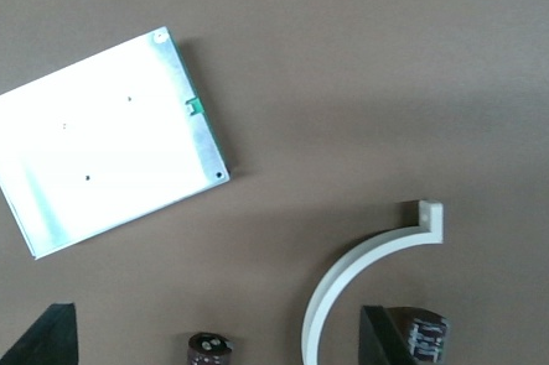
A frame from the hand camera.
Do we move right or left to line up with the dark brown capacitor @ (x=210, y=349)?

Left.

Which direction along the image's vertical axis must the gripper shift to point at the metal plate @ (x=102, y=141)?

Up.

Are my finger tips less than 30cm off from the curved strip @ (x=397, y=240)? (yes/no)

Yes.

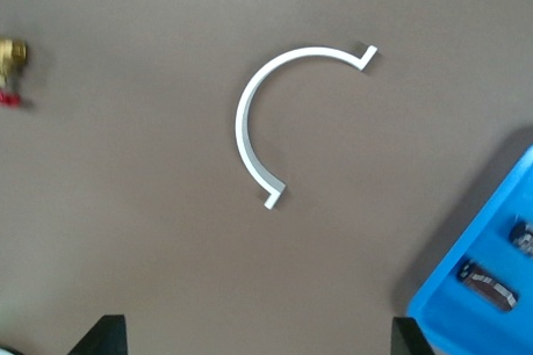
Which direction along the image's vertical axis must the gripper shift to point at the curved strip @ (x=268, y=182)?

Up.

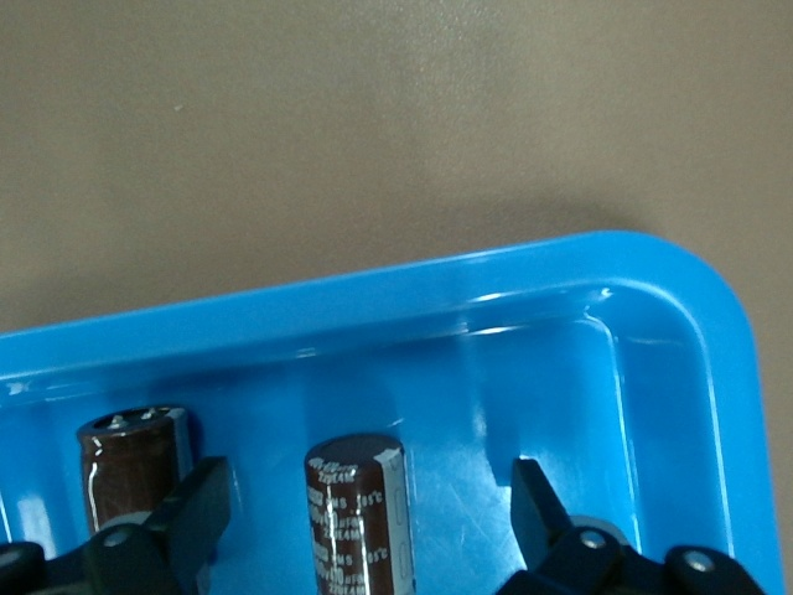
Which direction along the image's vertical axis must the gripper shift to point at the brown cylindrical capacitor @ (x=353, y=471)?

Up.

